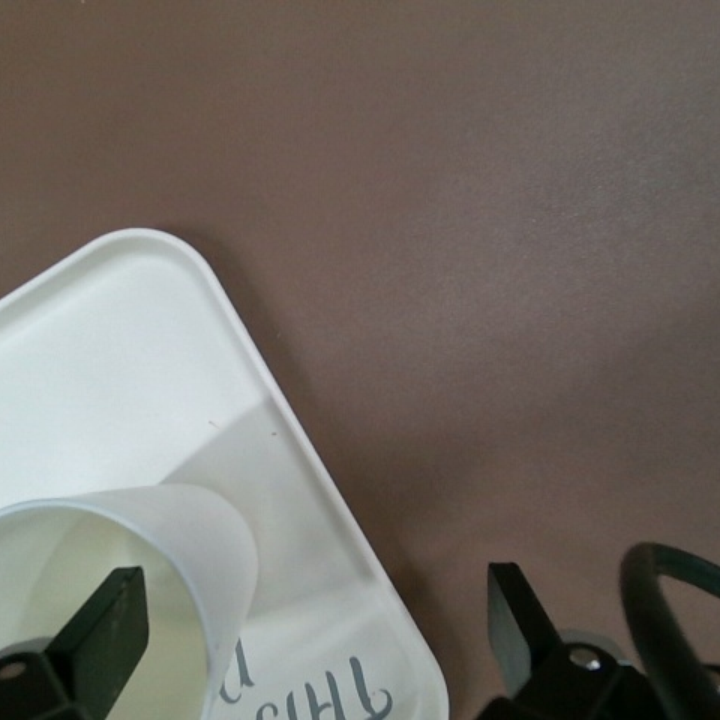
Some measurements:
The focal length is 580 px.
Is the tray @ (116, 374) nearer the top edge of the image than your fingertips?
yes
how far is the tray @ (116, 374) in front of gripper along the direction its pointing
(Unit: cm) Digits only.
6.3
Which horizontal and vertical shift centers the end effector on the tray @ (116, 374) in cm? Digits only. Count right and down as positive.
-7.9, -4.8
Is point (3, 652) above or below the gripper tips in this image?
below
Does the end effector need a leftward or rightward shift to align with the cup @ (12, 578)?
left
